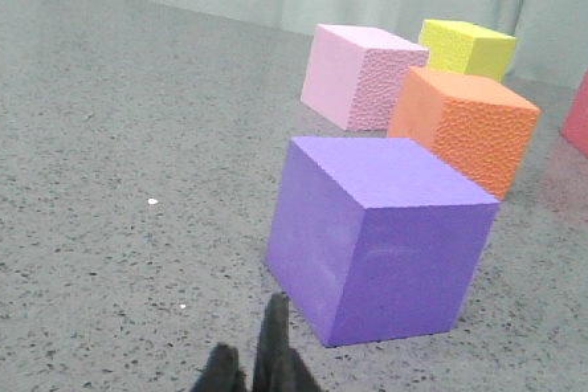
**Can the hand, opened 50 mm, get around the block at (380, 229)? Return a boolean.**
False

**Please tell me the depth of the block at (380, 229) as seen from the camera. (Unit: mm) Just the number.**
222

